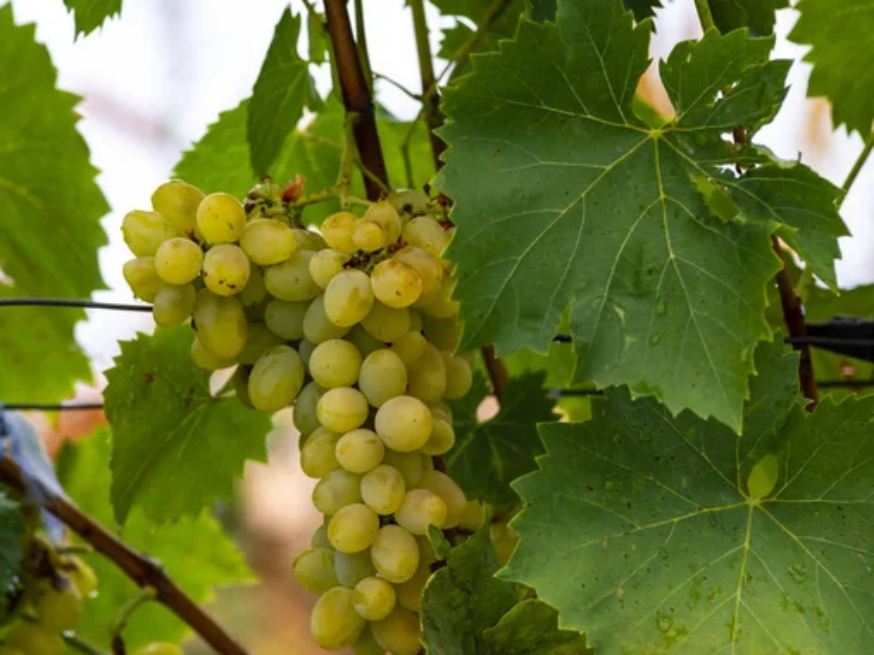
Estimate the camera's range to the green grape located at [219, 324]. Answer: 56.4 cm.
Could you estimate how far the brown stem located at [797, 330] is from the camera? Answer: 62.8 cm.
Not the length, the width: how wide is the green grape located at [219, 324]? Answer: 1.6 cm.
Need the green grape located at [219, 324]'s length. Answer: 2.4 cm.
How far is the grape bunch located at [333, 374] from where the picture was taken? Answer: 55.5 cm.
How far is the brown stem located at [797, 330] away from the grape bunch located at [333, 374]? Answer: 18.2 cm.
